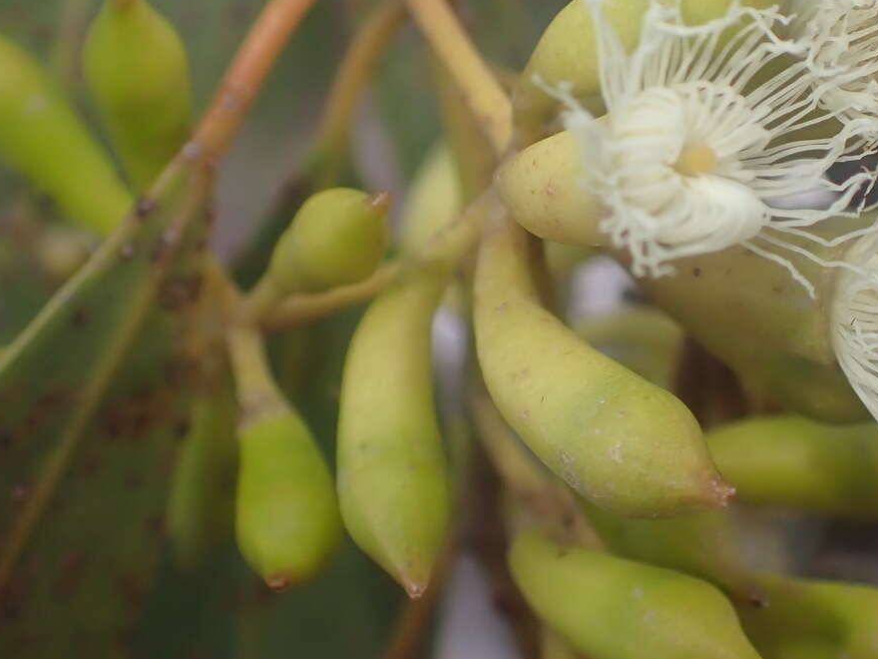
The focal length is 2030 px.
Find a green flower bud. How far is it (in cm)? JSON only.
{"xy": [394, 433], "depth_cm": 10.2}
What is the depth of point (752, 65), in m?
0.099
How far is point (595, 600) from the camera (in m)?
0.104
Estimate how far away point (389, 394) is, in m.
0.104
